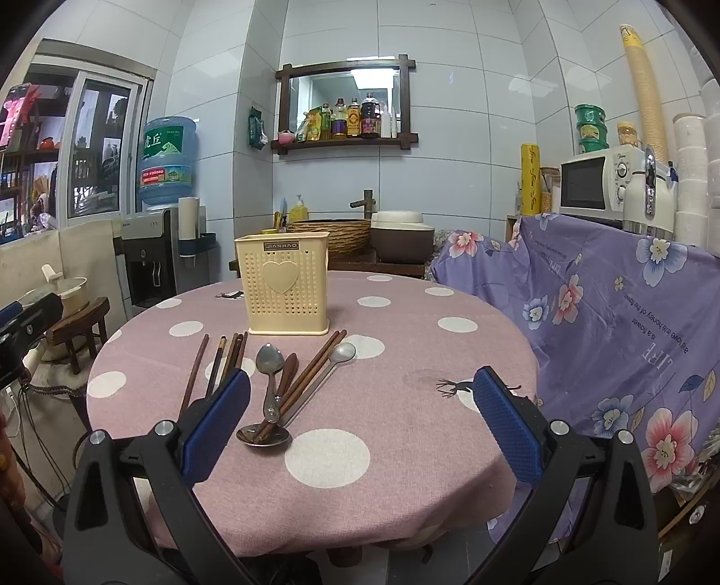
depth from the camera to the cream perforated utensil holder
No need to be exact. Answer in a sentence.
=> The depth is 40 cm.
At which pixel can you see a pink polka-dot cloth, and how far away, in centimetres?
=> <405, 405>, 27 cm
